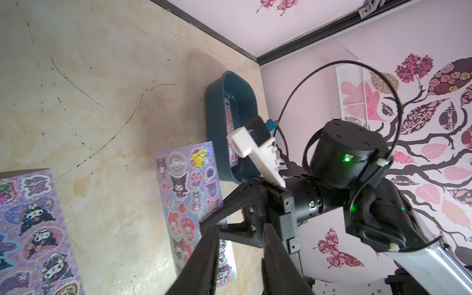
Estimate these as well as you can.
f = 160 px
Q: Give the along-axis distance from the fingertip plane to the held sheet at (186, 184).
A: 8.5 centimetres from the fingertips.
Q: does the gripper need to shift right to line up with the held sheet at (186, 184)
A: no
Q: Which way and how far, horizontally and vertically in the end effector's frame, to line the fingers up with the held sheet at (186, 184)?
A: You'd move 5.8 centimetres left and 3.7 centimetres down.
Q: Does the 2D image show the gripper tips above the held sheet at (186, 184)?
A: No.
